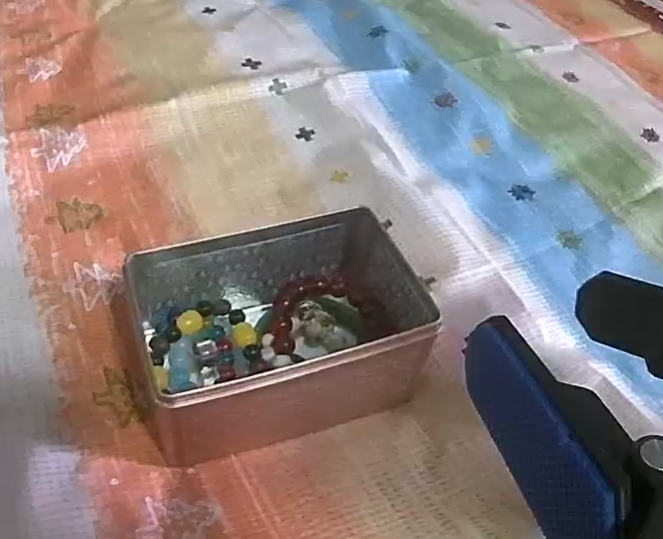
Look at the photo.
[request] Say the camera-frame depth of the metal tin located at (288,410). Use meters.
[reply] 0.287 m.
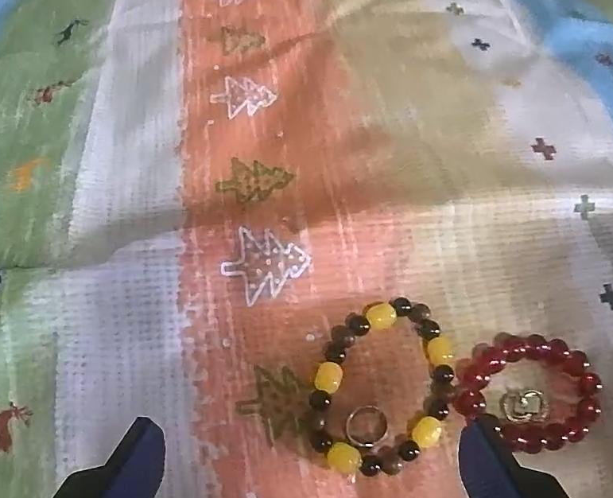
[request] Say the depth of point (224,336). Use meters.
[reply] 0.220 m.
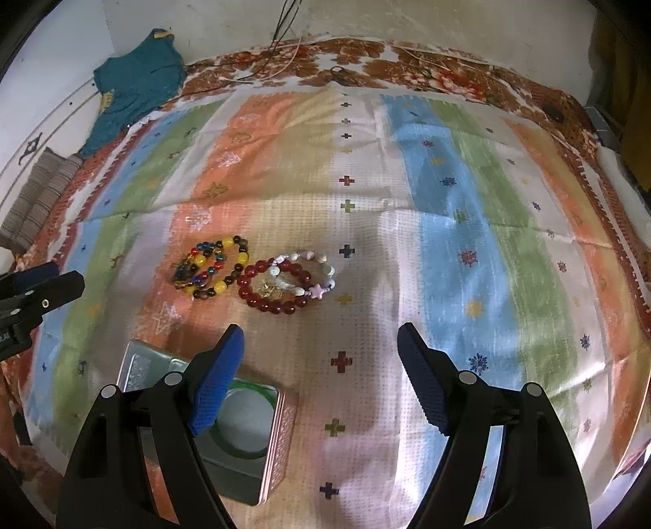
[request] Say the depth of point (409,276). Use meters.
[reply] 0.240 m.
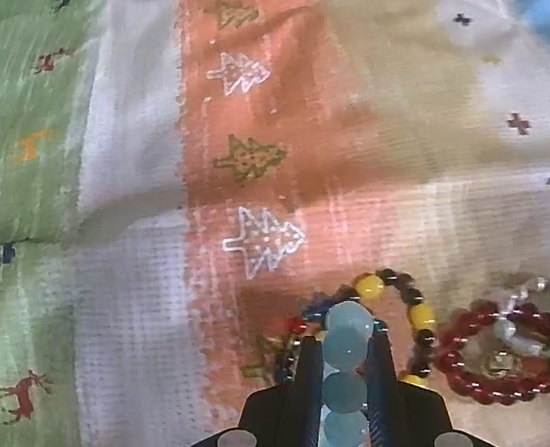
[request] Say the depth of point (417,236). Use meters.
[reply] 0.264 m.
